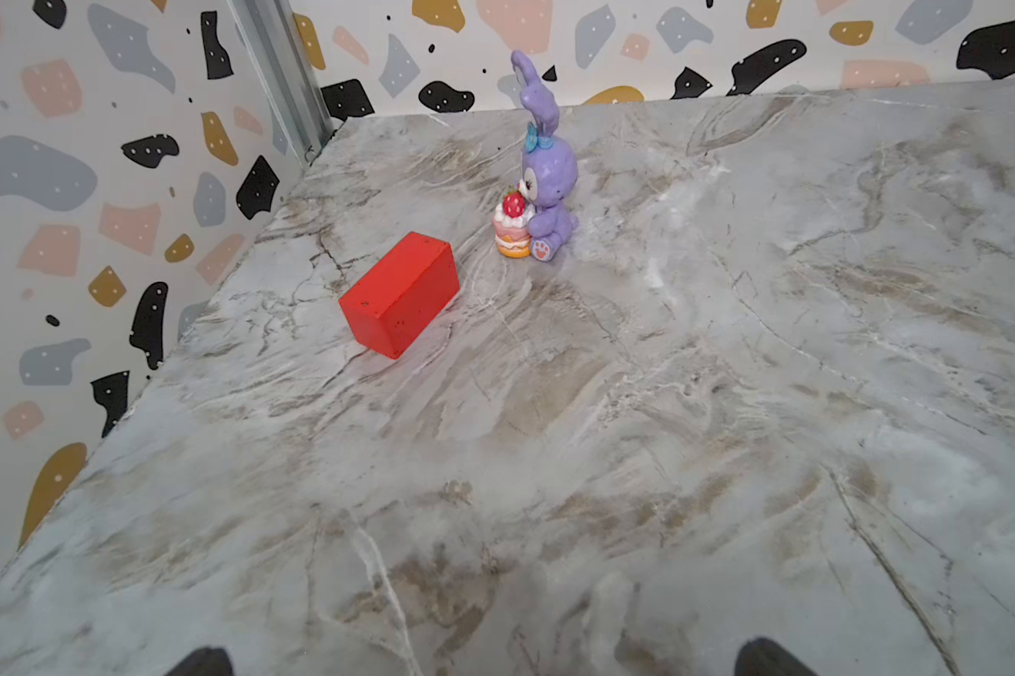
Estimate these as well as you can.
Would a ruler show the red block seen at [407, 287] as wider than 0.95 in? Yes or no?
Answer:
yes
